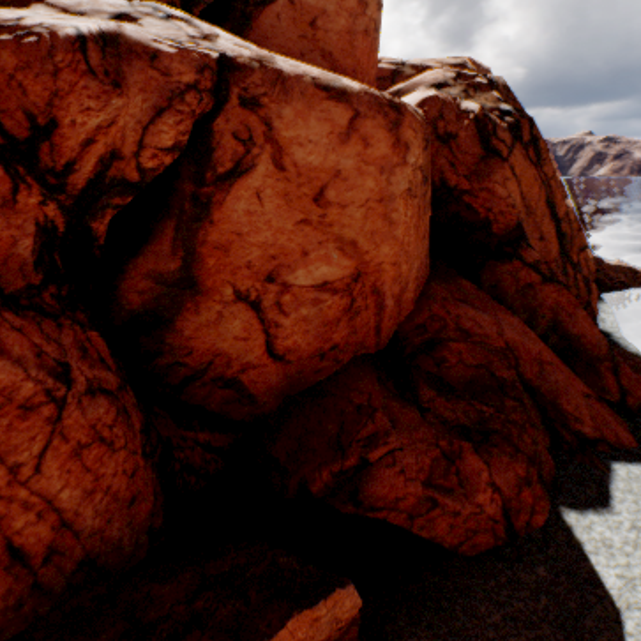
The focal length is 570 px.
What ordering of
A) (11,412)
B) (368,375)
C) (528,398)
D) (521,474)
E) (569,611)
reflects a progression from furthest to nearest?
(528,398) → (368,375) → (521,474) → (569,611) → (11,412)

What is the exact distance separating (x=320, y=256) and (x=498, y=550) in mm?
8841

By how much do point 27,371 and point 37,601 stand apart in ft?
14.8

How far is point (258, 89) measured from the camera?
1641 cm

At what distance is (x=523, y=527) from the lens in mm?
15519

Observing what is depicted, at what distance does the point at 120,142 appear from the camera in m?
13.5

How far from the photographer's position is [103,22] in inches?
552

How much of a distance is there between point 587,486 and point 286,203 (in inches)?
454

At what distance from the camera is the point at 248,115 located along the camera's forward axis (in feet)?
53.2

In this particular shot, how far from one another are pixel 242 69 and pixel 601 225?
66.3 m

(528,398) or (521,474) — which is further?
(528,398)

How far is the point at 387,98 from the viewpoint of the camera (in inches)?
750

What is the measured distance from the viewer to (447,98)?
2591cm

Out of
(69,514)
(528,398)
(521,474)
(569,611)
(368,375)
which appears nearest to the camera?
(69,514)

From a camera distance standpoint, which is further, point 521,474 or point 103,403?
point 521,474

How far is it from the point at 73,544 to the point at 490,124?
24.3 meters

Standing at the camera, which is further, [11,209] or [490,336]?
[490,336]

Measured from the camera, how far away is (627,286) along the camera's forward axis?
44.1 metres

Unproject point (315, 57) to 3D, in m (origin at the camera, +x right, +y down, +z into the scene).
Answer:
(-0.28, -14.13, 28.69)

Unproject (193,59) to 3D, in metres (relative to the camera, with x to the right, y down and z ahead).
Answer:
(-3.58, -7.39, 14.77)

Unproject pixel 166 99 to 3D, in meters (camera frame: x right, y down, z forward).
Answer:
(-4.18, -6.01, 14.32)

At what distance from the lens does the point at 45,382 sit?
1163 centimetres

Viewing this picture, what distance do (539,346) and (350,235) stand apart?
315 inches
